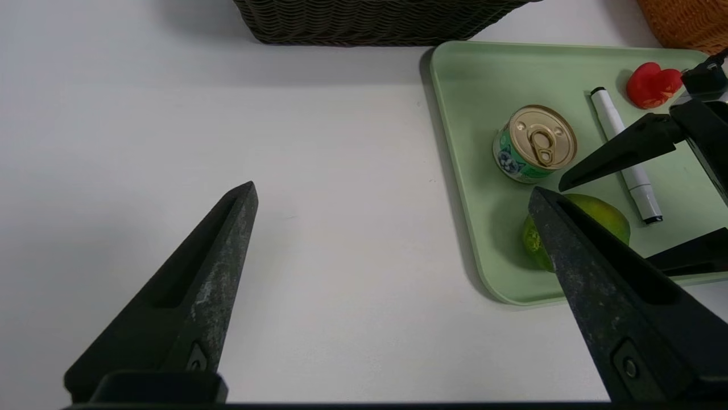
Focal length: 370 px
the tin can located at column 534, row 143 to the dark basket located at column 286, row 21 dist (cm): 23.9
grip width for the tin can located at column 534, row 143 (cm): 7.5
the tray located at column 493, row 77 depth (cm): 38.4
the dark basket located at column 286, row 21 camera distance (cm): 31.4
